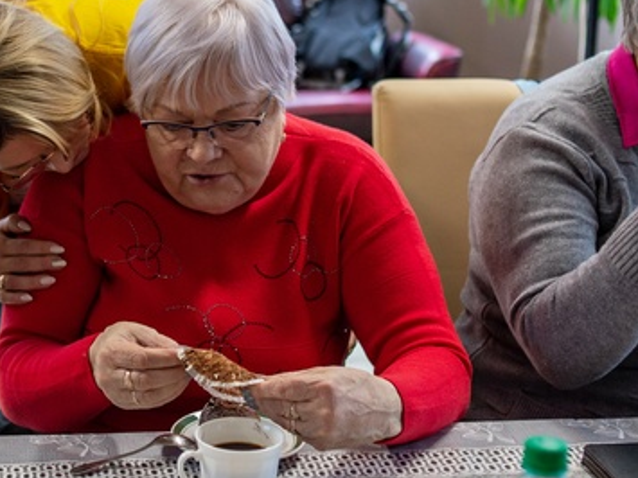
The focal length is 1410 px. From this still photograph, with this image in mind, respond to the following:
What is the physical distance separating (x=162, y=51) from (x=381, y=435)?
0.47 meters

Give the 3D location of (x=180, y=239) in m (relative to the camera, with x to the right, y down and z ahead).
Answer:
(-0.16, 0.00, 1.61)

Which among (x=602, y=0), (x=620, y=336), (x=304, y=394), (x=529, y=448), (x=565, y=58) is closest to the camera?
(x=529, y=448)

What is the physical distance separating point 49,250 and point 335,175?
1.12ft

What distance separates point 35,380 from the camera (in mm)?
1543

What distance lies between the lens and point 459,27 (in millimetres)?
5832

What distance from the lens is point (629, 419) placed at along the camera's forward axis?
1.61 meters

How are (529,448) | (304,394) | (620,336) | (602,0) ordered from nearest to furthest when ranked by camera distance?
(529,448), (304,394), (620,336), (602,0)

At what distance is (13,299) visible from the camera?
159 centimetres

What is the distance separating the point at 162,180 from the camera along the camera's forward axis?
1.61 meters

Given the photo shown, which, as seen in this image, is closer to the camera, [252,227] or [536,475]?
[536,475]

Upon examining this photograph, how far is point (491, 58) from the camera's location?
586 cm

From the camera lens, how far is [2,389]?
1.59m

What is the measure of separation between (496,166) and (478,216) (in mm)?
69

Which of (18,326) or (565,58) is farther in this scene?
(565,58)

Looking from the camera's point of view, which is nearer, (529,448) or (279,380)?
(529,448)

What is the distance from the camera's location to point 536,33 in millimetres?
4848

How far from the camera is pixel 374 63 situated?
4.99 metres

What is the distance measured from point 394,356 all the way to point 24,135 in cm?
48

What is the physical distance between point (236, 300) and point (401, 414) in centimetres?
25

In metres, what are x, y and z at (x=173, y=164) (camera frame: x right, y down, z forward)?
(-0.16, -0.08, 1.57)

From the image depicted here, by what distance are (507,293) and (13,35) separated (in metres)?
0.66

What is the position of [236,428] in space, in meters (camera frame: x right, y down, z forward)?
(-0.08, 0.18, 1.37)
